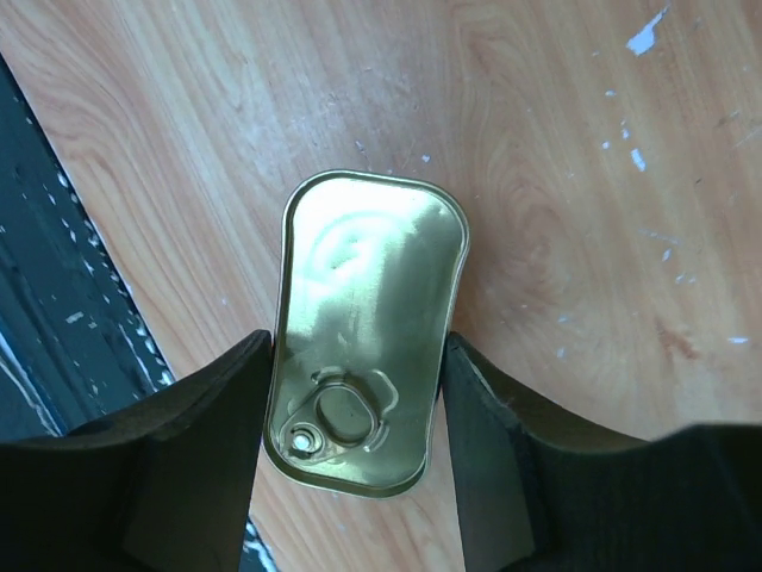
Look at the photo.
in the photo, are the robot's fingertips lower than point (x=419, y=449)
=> No.
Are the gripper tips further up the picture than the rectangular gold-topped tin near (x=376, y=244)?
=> No.
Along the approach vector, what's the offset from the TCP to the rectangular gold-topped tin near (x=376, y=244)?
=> 1.1 cm.
